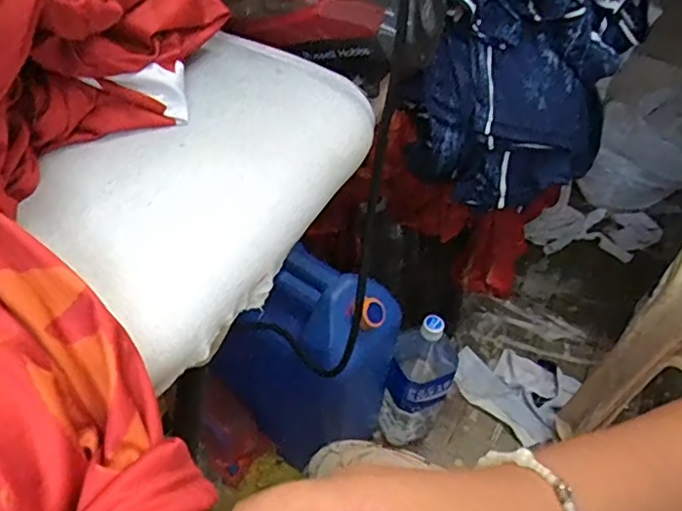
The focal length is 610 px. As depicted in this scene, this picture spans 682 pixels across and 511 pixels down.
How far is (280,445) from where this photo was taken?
1.030 meters

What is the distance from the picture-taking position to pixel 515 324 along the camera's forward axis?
1.262 metres

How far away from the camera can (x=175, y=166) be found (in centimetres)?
40.0

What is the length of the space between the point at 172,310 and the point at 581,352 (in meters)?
1.056

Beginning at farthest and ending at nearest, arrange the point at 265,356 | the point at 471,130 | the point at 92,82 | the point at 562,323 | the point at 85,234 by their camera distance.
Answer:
the point at 562,323 > the point at 265,356 > the point at 471,130 > the point at 92,82 > the point at 85,234

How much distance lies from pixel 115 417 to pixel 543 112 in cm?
65.4

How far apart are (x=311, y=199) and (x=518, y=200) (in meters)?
0.512

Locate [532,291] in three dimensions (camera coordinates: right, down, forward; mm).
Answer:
(419, 78, 1329)

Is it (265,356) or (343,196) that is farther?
(343,196)

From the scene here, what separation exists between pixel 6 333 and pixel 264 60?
30.3cm

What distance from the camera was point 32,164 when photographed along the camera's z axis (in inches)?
14.78

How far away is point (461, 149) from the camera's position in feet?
2.499

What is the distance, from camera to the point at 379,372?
978 mm

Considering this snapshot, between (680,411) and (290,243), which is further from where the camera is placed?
(290,243)

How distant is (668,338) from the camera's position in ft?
2.559

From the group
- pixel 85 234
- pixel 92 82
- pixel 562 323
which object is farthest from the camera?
pixel 562 323

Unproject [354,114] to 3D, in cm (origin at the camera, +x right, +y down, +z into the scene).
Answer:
(1.1, -11.0, 47.2)

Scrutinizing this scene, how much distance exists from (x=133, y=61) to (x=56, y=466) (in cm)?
26.7

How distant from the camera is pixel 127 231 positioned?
36.5 centimetres

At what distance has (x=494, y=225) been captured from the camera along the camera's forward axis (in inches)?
36.19

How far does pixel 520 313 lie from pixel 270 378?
25.38 inches

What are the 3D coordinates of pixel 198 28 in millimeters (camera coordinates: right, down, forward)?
(-107, -171, 457)

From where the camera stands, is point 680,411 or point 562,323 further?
point 562,323
